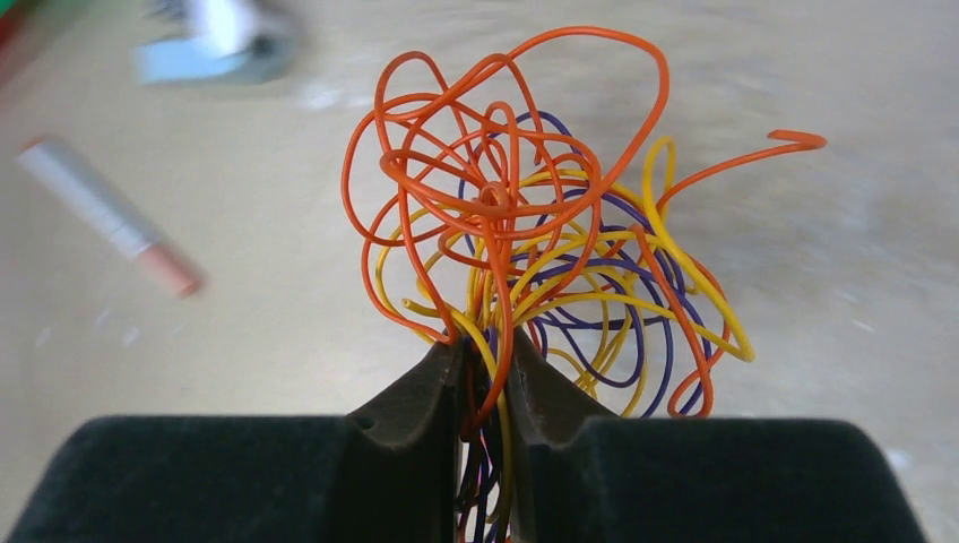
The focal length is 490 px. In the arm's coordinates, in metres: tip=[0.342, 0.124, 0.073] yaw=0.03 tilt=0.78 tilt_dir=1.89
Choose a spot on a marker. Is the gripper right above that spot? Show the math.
Marker: at (51, 161)
Spot straight below the gripper: (525, 291)
Gap right in the picture: about -0.265 m
Gap up in the picture: about 0.060 m
Picture right, in the arm's axes = (cos(yaw), sin(yaw)) = (cos(0.03), sin(0.03)) = (1.000, 0.030)
Picture up, in the arm's axes = (-sin(yaw), cos(yaw)) = (-0.030, 1.000)
Move = gap right * picture right + gap up * picture up = -0.265 * (1.000, 0.030) + 0.060 * (-0.030, 1.000) = (-0.267, 0.052) m
Goal = tip + move = (0.342, 0.124) + (-0.267, 0.052) = (0.075, 0.176) m
Length of the move = sqrt((-0.267)^2 + 0.052^2) = 0.272 m
Lined up (within 0.02 m)? 0.272 >= 0.02, so no
